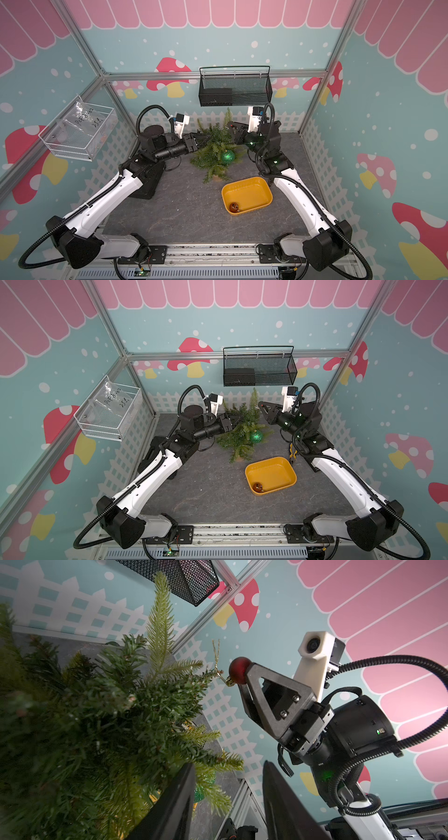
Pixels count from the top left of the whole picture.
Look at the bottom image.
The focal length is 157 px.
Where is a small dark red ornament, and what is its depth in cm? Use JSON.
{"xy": [239, 668], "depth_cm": 16.5}
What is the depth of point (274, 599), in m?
0.616
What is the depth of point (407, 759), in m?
0.536
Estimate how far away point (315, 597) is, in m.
0.564
